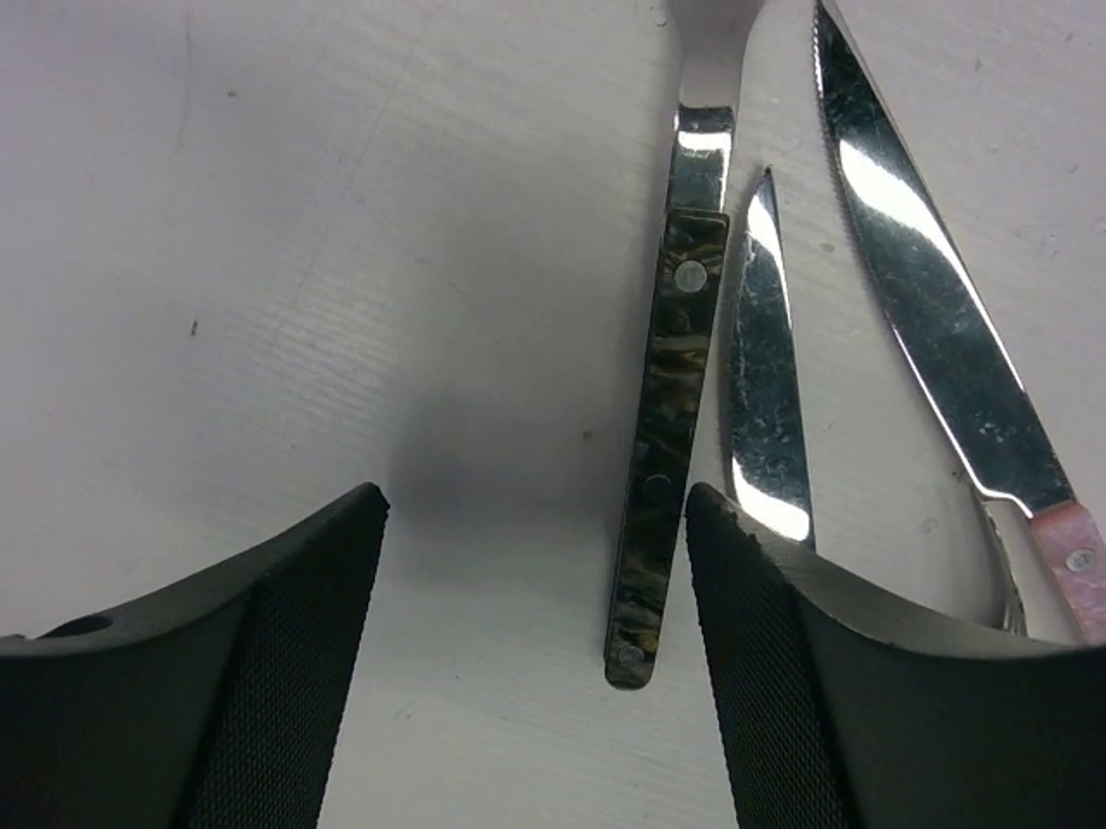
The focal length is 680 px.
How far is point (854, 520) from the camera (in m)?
0.157
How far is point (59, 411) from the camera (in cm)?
14.9
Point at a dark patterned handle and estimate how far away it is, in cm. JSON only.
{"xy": [693, 242], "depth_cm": 12.7}
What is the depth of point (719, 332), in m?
0.141
